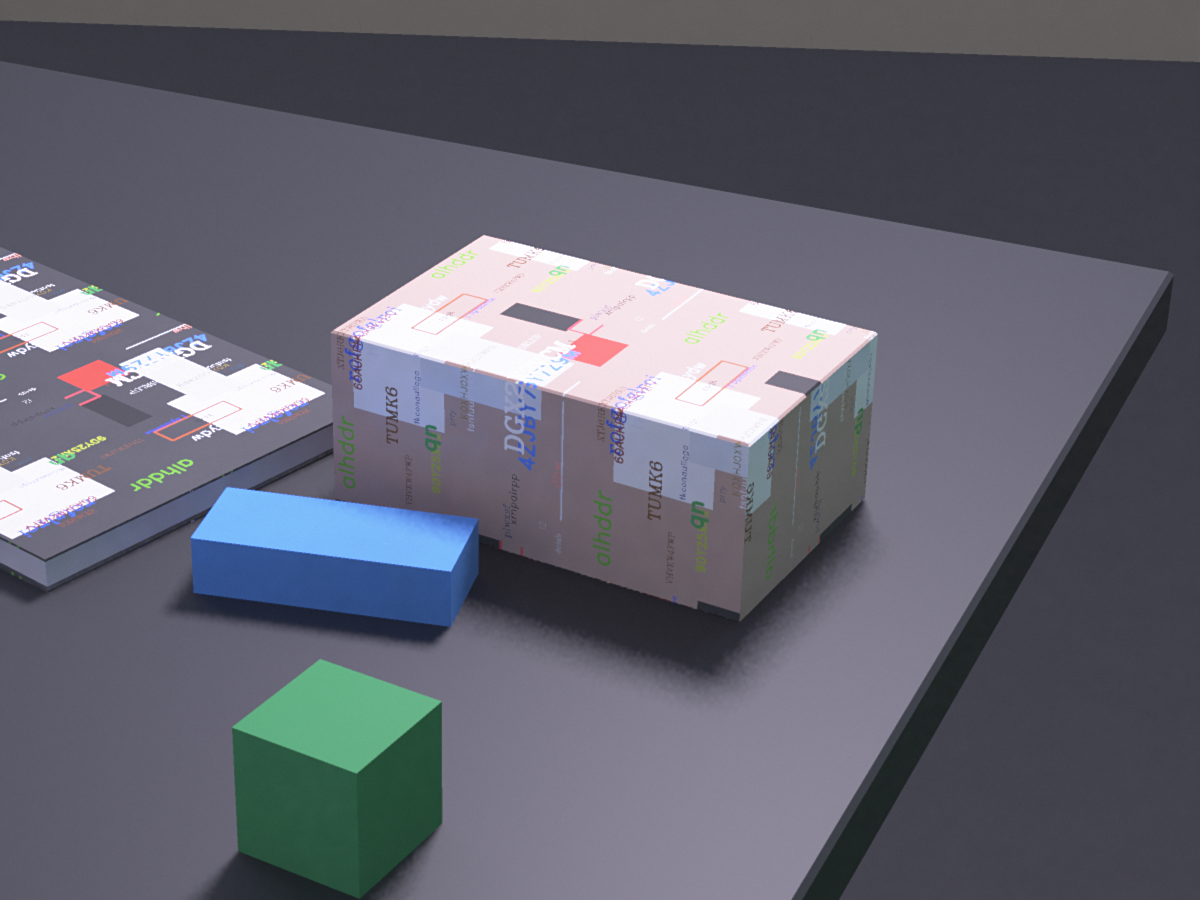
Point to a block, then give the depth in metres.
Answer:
[336,556], 0.862 metres

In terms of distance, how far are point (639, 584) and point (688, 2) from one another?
305.9cm

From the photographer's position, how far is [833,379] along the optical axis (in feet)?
2.92

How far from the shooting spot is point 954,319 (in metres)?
1.09

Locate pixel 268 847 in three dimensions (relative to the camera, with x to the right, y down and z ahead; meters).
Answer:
(-0.093, 0.112, 0.748)

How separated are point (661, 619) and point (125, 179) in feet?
1.44

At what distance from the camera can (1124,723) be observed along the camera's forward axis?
231.9cm

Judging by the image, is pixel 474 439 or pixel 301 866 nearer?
pixel 301 866

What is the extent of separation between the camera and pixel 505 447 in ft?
2.92

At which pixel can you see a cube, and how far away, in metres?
(338,777), 0.722 metres

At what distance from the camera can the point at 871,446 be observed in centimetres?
98.5

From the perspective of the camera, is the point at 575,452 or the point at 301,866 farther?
the point at 575,452

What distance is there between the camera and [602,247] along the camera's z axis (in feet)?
3.75

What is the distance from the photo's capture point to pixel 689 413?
859mm

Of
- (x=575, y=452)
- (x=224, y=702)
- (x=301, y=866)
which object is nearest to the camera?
(x=301, y=866)

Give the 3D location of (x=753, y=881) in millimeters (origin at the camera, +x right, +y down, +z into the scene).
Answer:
(43, 121, 748)

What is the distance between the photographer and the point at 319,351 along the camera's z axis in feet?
3.43

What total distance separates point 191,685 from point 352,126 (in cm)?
49.1

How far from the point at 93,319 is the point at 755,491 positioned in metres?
0.31
